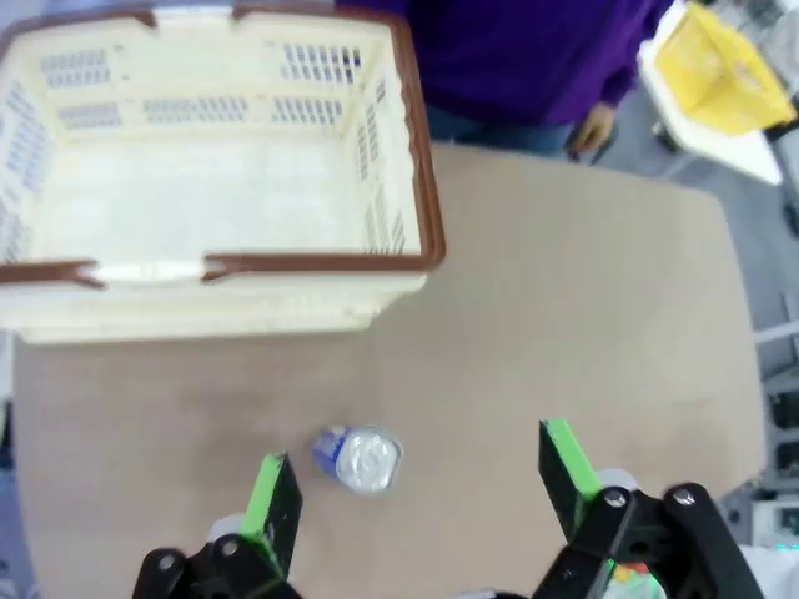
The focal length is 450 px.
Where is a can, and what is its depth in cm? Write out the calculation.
Pixel: (362, 456)
Edge pixels: (357, 427), (357, 492)
Size in pixels = 492 − 427 = 65 px
True size ≈ 4.9 cm
Depth = focal length × true size ÷ size in pixels = 450 × 4.9 ÷ 65 = 33.9 cm
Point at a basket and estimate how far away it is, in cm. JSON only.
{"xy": [719, 80], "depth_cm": 72.9}
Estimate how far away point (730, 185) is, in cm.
249.1
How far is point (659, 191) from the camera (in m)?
0.741
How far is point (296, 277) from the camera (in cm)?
27.6
